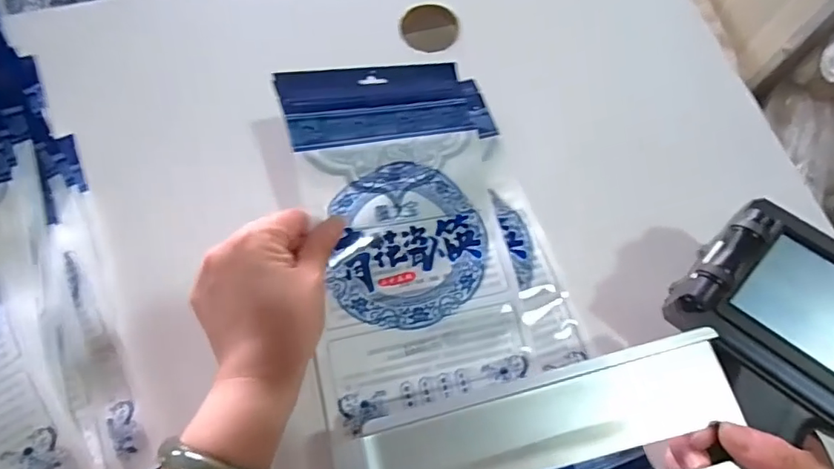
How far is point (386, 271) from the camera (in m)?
0.34
